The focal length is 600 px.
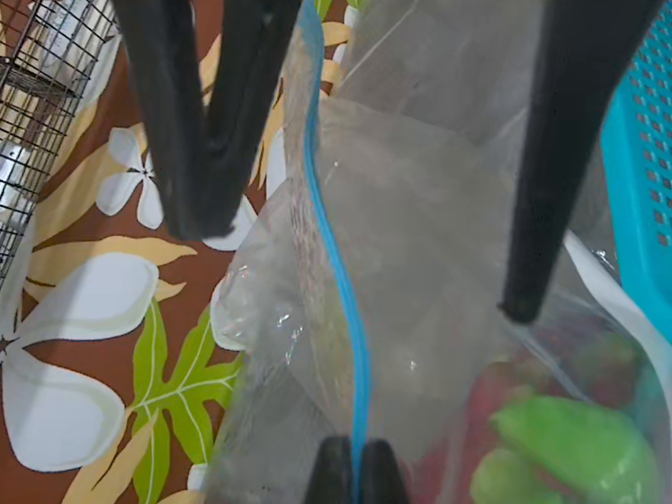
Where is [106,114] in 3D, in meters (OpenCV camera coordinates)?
(-0.211, -0.121, 0.550)

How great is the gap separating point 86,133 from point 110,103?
3.4 cm

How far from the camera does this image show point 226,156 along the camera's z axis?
4.29 inches

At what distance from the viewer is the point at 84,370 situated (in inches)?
23.11

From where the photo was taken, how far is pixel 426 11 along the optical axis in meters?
0.589

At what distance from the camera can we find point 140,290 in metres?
0.606

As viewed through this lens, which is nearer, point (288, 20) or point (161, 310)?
point (288, 20)

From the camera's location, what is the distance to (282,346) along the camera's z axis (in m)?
0.615

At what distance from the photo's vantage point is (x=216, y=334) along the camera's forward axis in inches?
26.32

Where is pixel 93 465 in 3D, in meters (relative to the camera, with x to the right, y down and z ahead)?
(-0.224, 0.177, 0.610)

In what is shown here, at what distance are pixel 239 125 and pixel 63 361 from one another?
1.717 feet

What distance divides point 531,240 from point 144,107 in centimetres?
6.2

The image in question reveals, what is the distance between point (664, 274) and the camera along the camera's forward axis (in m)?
0.281

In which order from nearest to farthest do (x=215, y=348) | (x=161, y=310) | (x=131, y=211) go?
(x=131, y=211) < (x=161, y=310) < (x=215, y=348)

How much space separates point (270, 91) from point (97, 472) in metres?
0.580

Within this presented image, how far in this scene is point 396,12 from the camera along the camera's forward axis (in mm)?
627

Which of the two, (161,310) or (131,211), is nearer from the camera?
(131,211)

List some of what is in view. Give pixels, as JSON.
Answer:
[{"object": "zip-top bag", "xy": [407, 180]}]
